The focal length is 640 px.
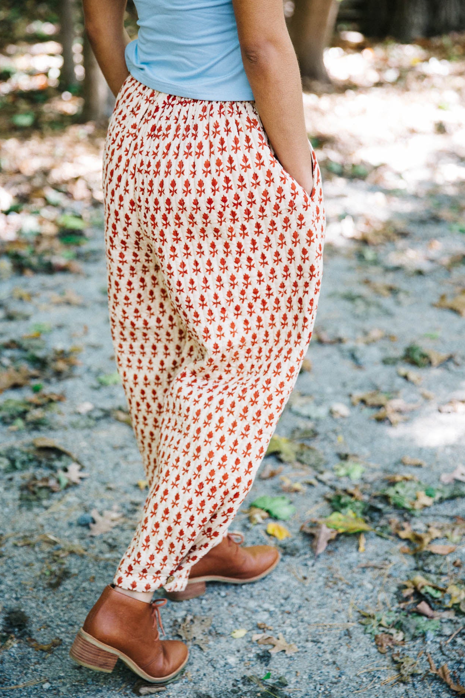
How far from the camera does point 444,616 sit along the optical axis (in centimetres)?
194

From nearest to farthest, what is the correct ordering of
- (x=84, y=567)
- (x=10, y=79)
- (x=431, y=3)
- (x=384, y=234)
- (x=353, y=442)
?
(x=84, y=567)
(x=353, y=442)
(x=384, y=234)
(x=10, y=79)
(x=431, y=3)

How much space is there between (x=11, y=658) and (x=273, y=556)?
2.78ft

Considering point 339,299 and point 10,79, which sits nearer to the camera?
point 339,299

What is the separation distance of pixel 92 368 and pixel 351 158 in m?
3.43

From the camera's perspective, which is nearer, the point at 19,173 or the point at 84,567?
the point at 84,567

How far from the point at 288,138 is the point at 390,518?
149cm

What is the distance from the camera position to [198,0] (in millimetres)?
1344

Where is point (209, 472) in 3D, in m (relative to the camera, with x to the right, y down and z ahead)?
(-0.06, 0.31, 1.58)

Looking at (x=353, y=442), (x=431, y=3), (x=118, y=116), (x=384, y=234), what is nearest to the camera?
(x=118, y=116)

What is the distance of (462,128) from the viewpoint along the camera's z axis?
616cm

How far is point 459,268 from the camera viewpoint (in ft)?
13.5

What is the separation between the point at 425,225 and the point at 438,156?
4.59ft

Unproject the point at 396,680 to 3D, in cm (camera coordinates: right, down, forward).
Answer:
(45, 90, 176)

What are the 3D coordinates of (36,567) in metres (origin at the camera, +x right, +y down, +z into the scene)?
(-0.65, 0.72, 2.11)

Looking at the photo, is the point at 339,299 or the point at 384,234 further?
the point at 384,234

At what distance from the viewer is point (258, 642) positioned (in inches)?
74.5

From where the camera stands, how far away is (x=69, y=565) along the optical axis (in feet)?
6.97

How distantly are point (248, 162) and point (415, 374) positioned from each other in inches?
78.3

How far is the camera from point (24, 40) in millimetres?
7605

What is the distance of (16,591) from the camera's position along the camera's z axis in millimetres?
2013

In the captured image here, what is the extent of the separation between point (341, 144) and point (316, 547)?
4390 millimetres

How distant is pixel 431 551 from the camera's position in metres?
2.16
